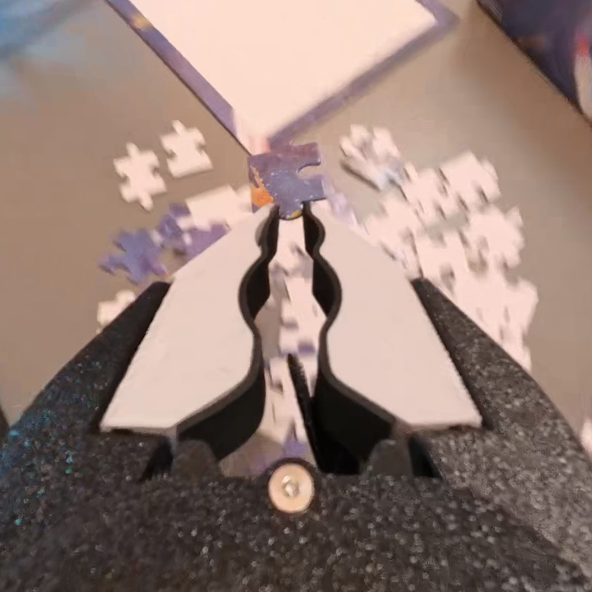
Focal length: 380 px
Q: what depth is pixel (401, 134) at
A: 26.2 centimeters
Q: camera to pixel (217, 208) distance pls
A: 24.6 centimeters
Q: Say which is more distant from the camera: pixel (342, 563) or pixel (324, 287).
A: pixel (324, 287)
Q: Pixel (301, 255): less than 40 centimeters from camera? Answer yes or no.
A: yes
